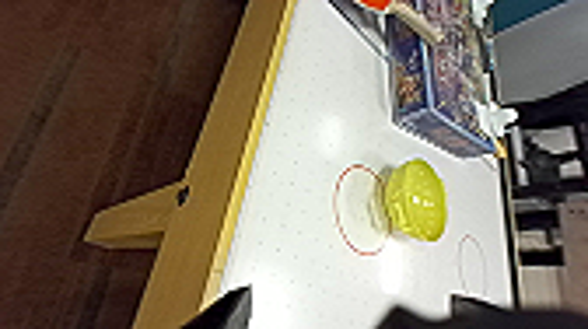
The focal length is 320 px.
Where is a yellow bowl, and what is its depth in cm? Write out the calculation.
Position in the image: (425, 211)
Edges: (416, 162), (416, 236)
Apparent size = 236 - 162 = 74 px
Real size ≈ 11.2 cm
Distance from the camera = focal length × real size / apparent size = 320 × 11.2 / 74 = 48.4 cm
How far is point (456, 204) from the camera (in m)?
0.66
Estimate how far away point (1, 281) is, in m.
0.75
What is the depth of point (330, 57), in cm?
47.4
